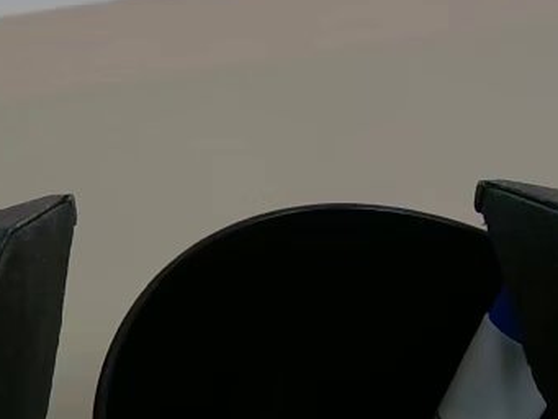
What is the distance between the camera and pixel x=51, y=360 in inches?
Relative to the camera, pixel x=51, y=360 sits at a depth of 3.4 inches.
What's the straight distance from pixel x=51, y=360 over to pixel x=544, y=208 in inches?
The estimated distance from pixel x=544, y=208 to pixel x=51, y=360 is 2.7 inches.
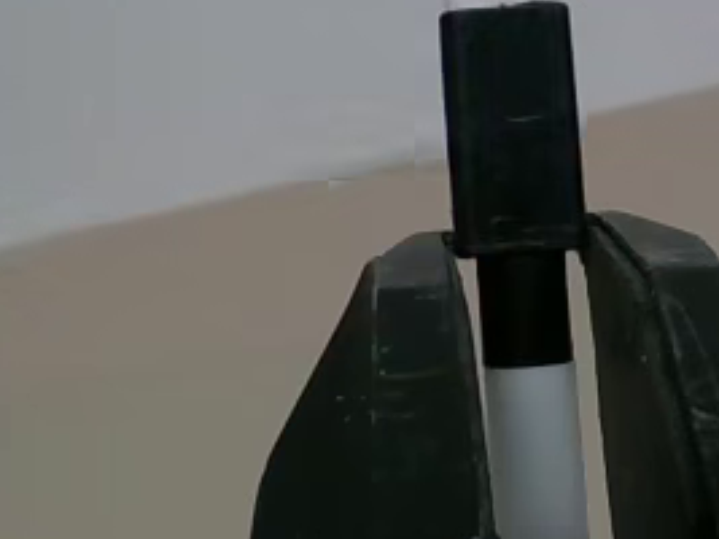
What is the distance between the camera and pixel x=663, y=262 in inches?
Relative to the camera, pixel x=663, y=262 sits at a depth of 3.4 inches.
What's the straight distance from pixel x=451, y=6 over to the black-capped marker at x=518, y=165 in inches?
The estimated distance from the black-capped marker at x=518, y=165 to pixel x=451, y=6 is 0.7 inches.
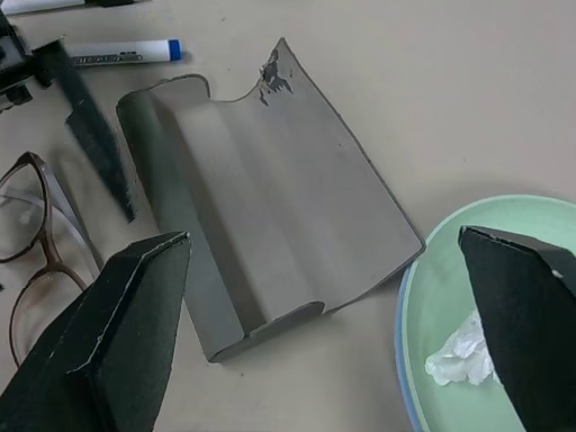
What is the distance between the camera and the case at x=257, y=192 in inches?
Relative to the camera, the case at x=257, y=192 sits at a depth of 9.6 inches.
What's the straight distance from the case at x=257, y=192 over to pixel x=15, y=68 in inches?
The estimated distance from pixel x=15, y=68 to the case at x=257, y=192 is 5.0 inches.
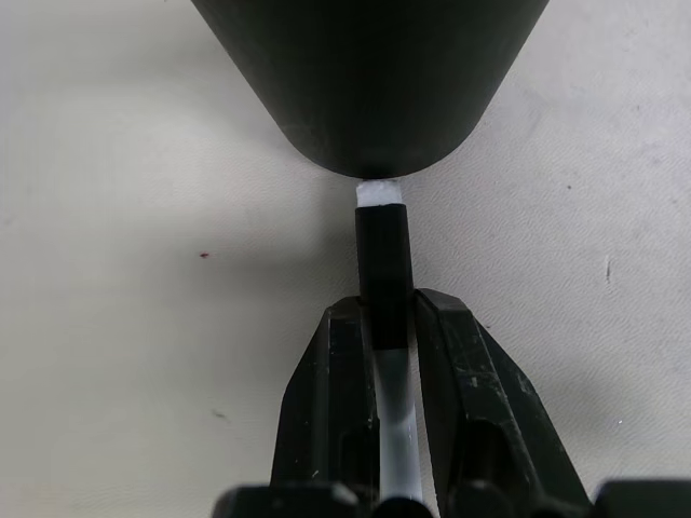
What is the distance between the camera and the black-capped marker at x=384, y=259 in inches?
Relative to the camera, the black-capped marker at x=384, y=259 sits at a depth of 3.8 inches.
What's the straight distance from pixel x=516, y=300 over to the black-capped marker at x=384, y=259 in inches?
The estimated distance from the black-capped marker at x=384, y=259 to pixel x=516, y=300 is 1.6 inches.
